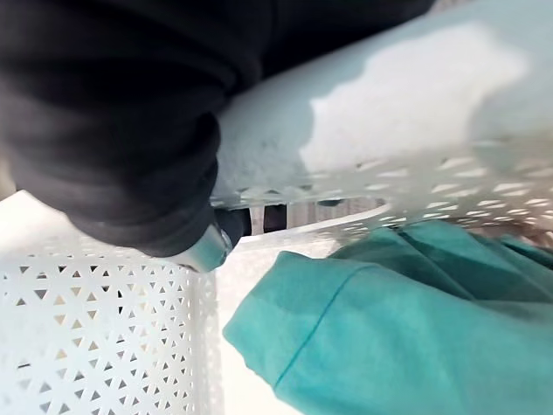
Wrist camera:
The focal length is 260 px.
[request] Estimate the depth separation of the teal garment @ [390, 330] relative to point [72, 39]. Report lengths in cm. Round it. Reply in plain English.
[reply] By about 8cm.
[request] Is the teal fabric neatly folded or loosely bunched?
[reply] The teal fabric is loosely bunched, with visible creases.
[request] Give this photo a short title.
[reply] Teal cloth in a white perforated basket
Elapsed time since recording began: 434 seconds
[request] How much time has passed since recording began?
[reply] 434 seconds have passed since recording began.
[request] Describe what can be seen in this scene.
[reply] A white plastic container with rows of triangular holes fills much of the view, and a piece of teal fabric lies at the lower right. Dark fabric covers the upper left, with something silvery showing at its lower end. Bright light and shadows fall across the white plastic.
